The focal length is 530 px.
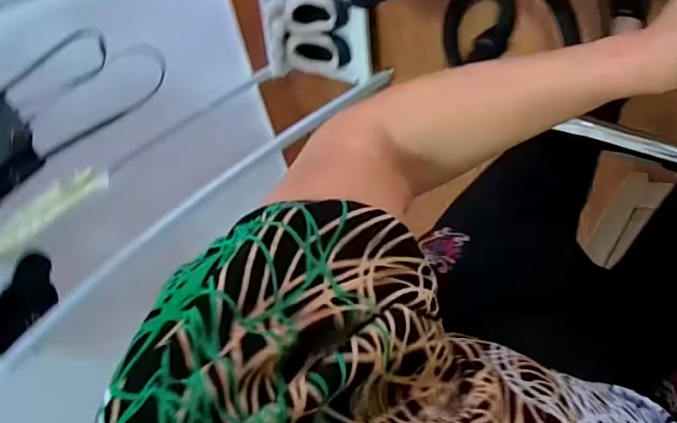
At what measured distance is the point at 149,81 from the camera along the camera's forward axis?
108.9cm

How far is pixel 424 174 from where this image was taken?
13.86 inches

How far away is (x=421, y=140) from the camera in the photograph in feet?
1.08

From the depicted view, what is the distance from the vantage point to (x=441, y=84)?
0.34 metres

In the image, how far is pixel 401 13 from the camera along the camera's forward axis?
144.5cm

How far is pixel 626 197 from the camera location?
1.10 m

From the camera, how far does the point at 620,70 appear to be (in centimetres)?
30.8

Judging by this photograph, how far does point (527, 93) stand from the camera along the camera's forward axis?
31.7 cm
